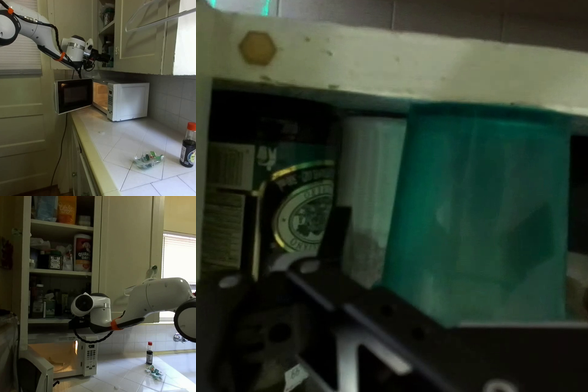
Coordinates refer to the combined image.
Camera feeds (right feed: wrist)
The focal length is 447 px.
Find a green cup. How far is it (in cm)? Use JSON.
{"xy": [480, 192], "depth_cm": 16.1}
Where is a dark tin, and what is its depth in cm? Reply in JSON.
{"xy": [304, 216], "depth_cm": 20.0}
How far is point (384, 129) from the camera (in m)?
0.227
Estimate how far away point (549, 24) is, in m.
0.393
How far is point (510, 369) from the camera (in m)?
0.078
